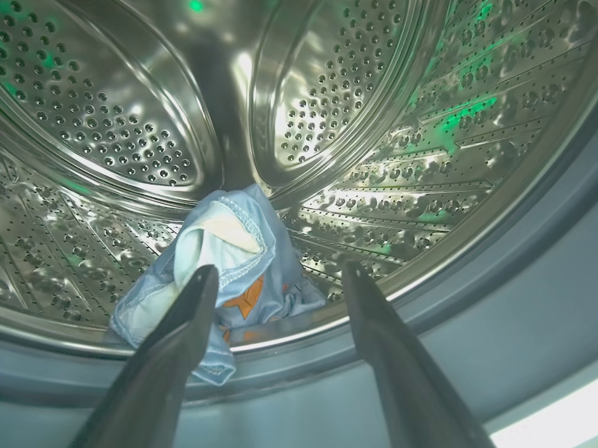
### Based on this photo, what's the distance between the drum @ (229, 142) and point (532, 240)?
0.309 m

### Depth ordering question: point (521, 352) in front of the drum @ (229, 142) relative to the camera? (Y/N)
Y

### Work out how far point (32, 330) is from the camera's viewpoint.
0.136 m

### Find the distance between point (590, 329) and the camera.
0.131 m

### what depth is point (532, 240) at
0.157 m

### I want to know how far point (531, 194) is from the camera.
0.162 m

### I want to know how far point (558, 142) is from the camera.
0.151 m

### In this photo, does point (366, 185) lie less than 0.3 m from the point the shot was taken from? (Y/N)
N

